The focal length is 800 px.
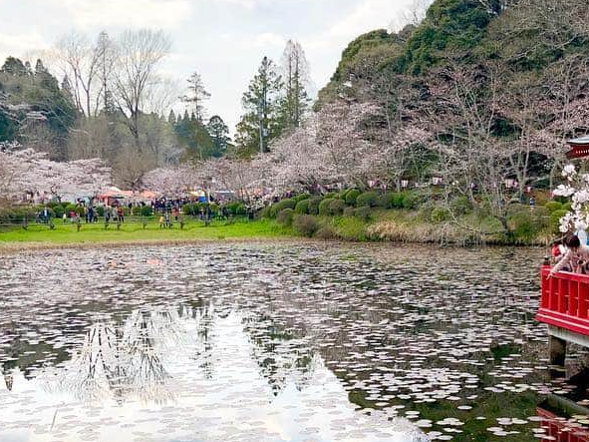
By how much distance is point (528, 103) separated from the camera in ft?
111

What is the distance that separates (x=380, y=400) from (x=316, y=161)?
114 ft

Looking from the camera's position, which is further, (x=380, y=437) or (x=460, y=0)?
(x=460, y=0)

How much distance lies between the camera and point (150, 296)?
1971 centimetres

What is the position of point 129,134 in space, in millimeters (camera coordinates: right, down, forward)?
(-14136, -7390, 72131)

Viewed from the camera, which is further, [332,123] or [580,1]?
[332,123]

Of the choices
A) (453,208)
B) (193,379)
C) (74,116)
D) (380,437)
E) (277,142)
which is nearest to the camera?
(380,437)

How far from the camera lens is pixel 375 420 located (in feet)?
27.9

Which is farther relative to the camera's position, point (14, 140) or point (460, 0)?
point (14, 140)

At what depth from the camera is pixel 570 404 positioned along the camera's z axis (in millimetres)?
8866

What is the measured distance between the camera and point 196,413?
29.9ft

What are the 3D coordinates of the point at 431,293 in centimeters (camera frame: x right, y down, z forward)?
(321, 170, 1853)

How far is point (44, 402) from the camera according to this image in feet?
32.7

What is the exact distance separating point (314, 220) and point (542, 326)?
1102 inches

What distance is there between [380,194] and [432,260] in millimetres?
12685

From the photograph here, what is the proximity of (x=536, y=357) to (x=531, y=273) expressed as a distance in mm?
10804

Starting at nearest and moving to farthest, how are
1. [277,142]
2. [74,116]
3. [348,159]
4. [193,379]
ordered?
[193,379] → [348,159] → [277,142] → [74,116]

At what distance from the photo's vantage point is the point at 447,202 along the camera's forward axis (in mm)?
35142

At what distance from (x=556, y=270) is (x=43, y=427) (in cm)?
670

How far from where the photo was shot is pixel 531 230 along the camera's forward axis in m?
31.6

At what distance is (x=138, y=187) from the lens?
62.4m

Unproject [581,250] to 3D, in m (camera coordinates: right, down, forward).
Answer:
(3.95, 0.40, 10.68)

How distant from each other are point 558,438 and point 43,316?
11851mm
